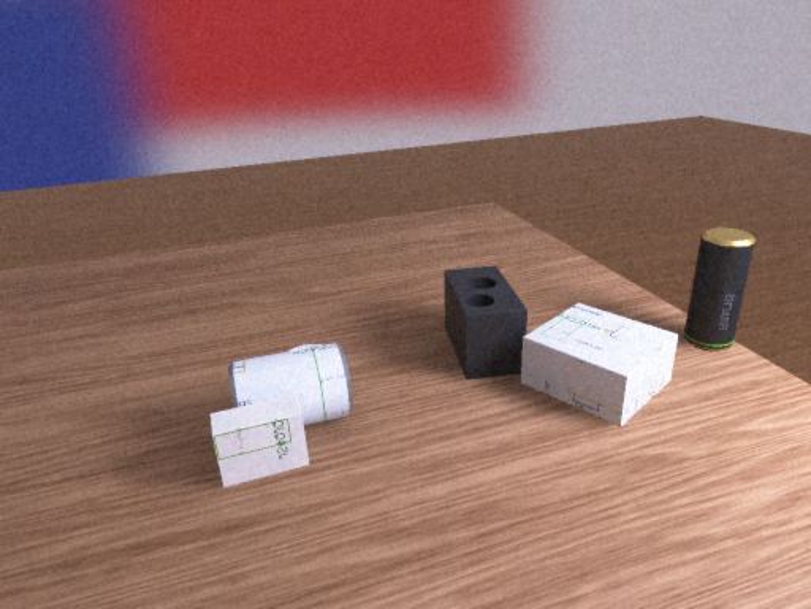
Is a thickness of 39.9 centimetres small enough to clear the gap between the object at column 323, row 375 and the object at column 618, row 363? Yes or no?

No

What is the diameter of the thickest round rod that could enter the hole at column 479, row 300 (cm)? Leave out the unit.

3.2

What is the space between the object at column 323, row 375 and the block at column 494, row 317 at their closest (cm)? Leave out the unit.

13.3

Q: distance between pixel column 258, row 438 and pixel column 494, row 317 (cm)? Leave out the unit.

26.9

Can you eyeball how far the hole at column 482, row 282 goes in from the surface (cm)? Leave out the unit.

1.0

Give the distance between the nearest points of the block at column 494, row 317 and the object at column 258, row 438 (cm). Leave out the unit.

19.4

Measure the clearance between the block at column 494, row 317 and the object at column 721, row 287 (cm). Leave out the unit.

20.5

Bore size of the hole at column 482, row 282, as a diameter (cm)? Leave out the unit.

3.3

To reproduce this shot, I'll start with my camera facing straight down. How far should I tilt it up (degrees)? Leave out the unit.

64

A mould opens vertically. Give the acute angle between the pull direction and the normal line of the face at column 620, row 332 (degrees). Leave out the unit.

0

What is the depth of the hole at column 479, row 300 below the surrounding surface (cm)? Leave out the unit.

1.1

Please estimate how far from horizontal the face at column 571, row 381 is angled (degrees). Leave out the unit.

90

